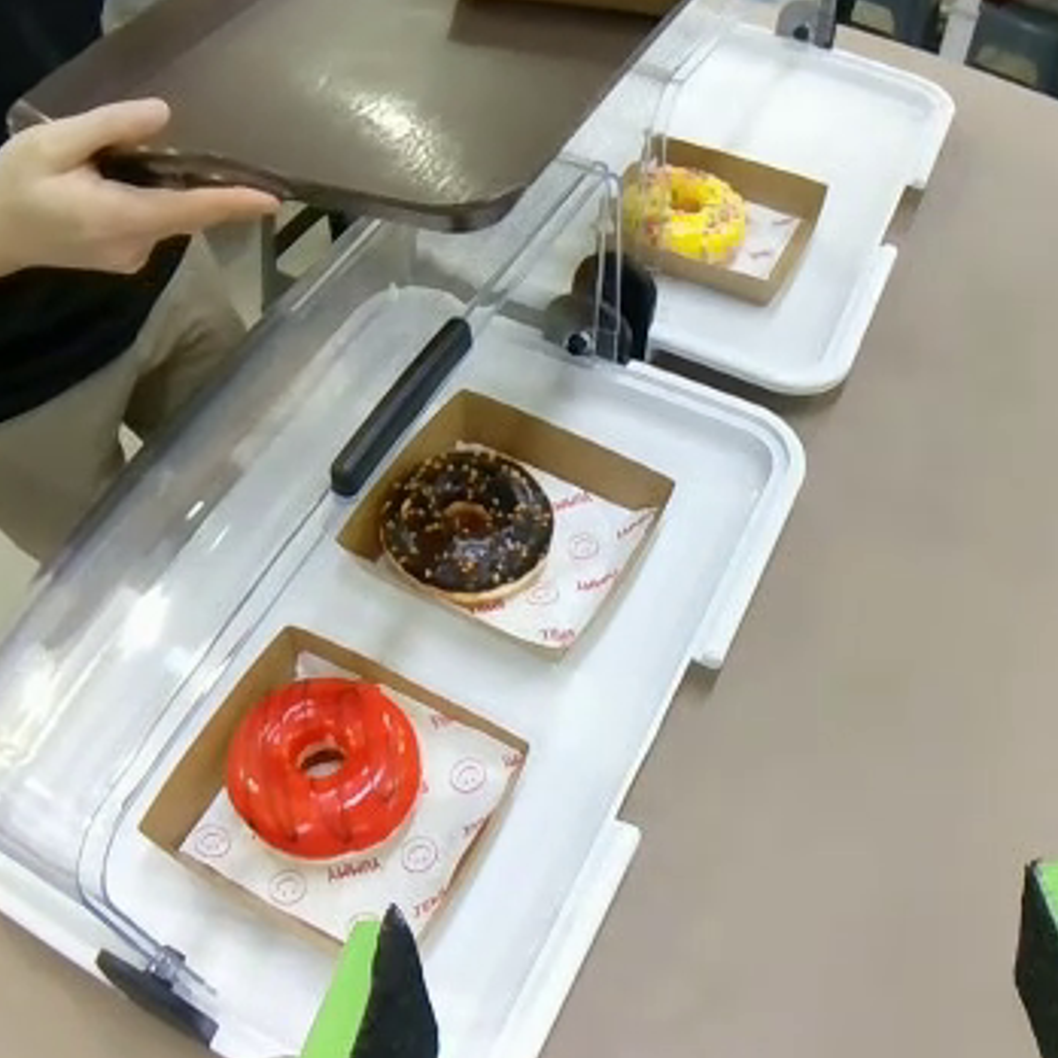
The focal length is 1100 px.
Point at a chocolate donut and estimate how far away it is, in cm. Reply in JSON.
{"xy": [463, 521], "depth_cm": 58.6}
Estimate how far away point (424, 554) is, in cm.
57.3
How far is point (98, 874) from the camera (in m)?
0.349
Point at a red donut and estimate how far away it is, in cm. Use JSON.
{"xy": [323, 770], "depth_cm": 49.8}
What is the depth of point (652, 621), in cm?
58.7
